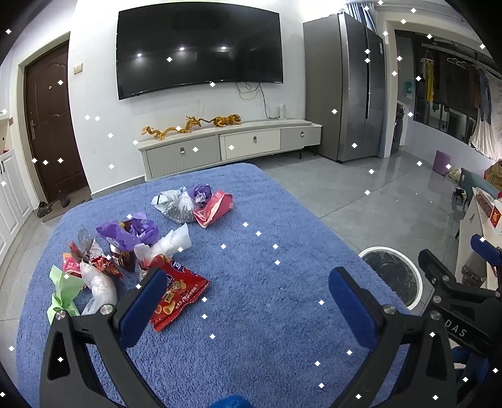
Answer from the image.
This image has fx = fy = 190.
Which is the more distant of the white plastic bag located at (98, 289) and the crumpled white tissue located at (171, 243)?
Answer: crumpled white tissue
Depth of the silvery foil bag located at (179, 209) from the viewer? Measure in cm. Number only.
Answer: 32.1
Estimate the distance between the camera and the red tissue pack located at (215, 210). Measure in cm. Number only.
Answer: 30.7
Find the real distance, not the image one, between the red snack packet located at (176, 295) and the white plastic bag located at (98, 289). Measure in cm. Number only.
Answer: 10.2
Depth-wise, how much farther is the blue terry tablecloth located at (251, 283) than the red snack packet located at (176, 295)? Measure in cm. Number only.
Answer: 2.9
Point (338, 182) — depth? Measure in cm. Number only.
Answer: 153.8
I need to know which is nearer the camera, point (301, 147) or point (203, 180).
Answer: point (203, 180)
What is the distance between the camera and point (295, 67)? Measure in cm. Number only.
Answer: 170.6
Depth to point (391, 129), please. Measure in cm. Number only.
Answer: 204.5
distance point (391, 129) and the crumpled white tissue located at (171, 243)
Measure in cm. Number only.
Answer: 307.9
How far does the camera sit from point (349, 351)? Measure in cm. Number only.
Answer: 13.4
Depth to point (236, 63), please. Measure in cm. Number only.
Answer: 138.3
